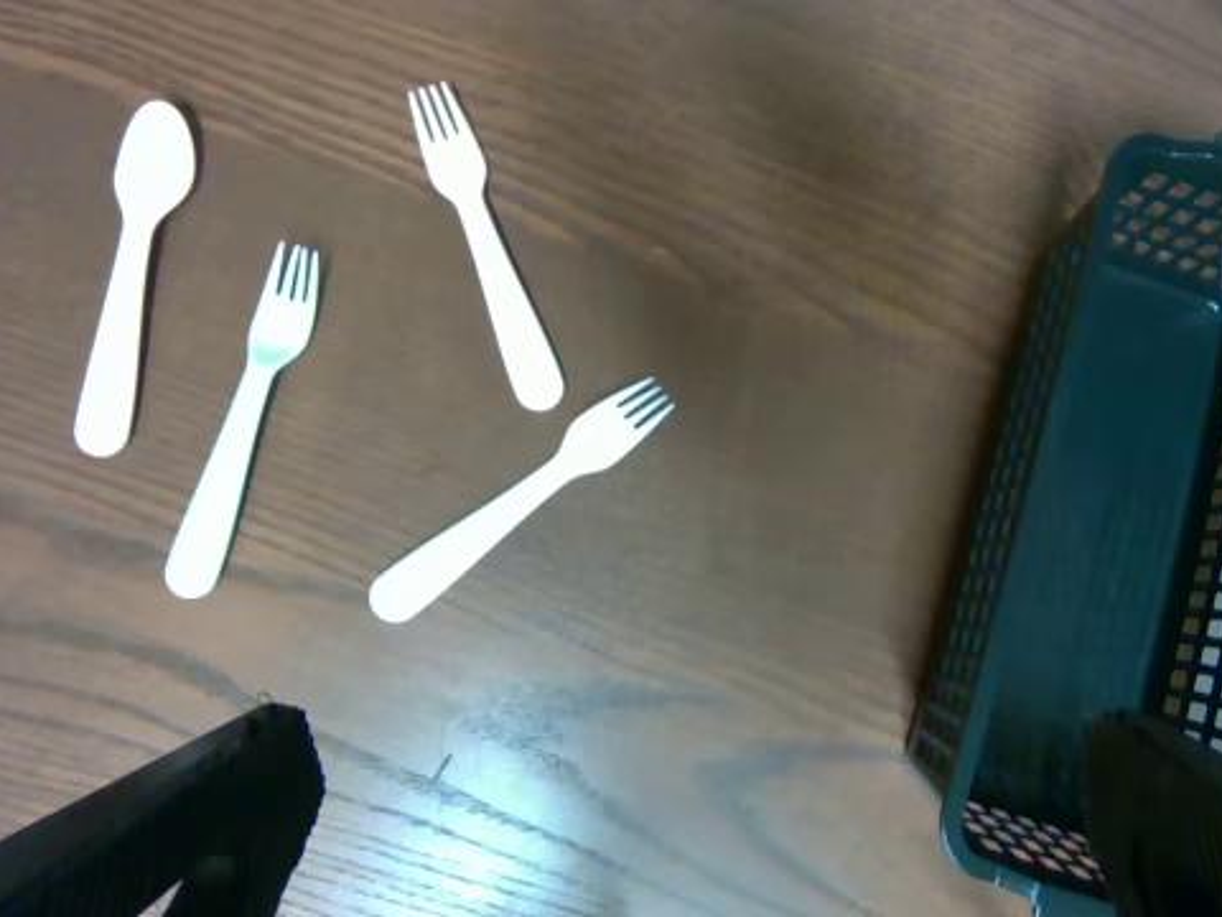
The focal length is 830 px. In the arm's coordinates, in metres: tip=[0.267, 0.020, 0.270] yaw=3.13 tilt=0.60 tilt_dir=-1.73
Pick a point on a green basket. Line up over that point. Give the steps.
Green basket: pixel (1144, 510)
Where the gripper would land: (625, 621)
Error right in the picture ≈ 0.249 m
Error up in the picture ≈ 0.053 m
Picture right, in the arm's axes = (cos(yaw), sin(yaw)) = (cos(3.13), sin(3.13)) = (-1.000, 0.012)
Picture up, in the arm's axes = (-sin(yaw), cos(yaw)) = (-0.012, -1.000)
Move = error right · picture right + error up · picture up = 0.249 · (-1.000, 0.012) + 0.053 · (-0.012, -1.000) = (-0.250, -0.050) m
Target = tip + move = (0.267, 0.020) + (-0.250, -0.050) = (0.017, -0.030) m
Distance to move = √((-0.250)² + (-0.050)²) = 0.255 m
Lined up before the move (within 0.02 m)? 0.255 ≥ 0.02, so no
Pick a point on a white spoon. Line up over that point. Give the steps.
White spoon: pixel (133, 268)
Where the gripper would land: (625, 621)
Error right in the picture ≈ -0.225 m
Error up in the picture ≈ 0.154 m
Picture right, in the arm's axes = (cos(yaw), sin(yaw)) = (cos(3.13), sin(3.13)) = (-1.000, 0.012)
Picture up, in the arm's axes = (-sin(yaw), cos(yaw)) = (-0.012, -1.000)
Move = error right · picture right + error up · picture up = -0.225 · (-1.000, 0.012) + 0.154 · (-0.012, -1.000) = (0.223, -0.157) m
Target = tip + move = (0.267, 0.020) + (0.223, -0.157) = (0.490, -0.137) m
Distance to move = √(0.223² + (-0.157)²) = 0.273 m
Lined up before the move (within 0.02 m)? 0.273 ≥ 0.02, so no
